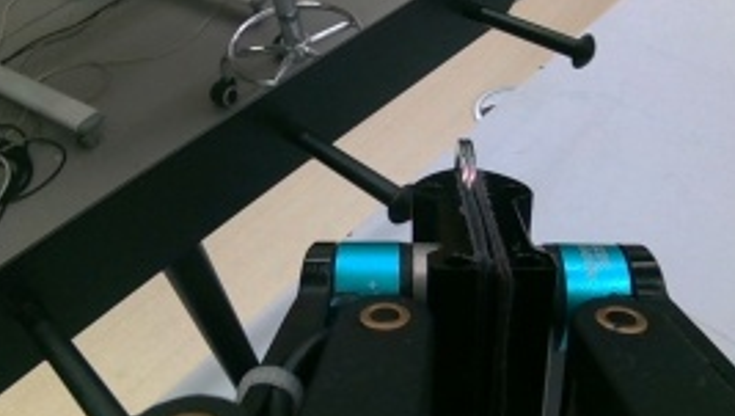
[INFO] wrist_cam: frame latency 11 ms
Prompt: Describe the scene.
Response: A black gripper with bright blue parts holds a small shiny item at its tip, above a pale surface. A long black bar with pegs sticking out runs diagonally across the view. Behind it are a grey floor, some cables and the wheeled metal base of a chair or stool.

Prompt: distance camera point (70, 70)
Response: It's about 164.7 cm away.

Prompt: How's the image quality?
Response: The image is low in resolution and a bit soft, with dark areas that show little detail.

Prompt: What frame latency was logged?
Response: 11 ms

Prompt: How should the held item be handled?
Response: Keep a steady, gentle grip on it, since it is small and could slip out of the jaws.

Prompt: Which is at a greater distance from the camera, point (254, 340) or the black pegged rack located at (166, 235)?
Response: The more distant is point (254, 340).

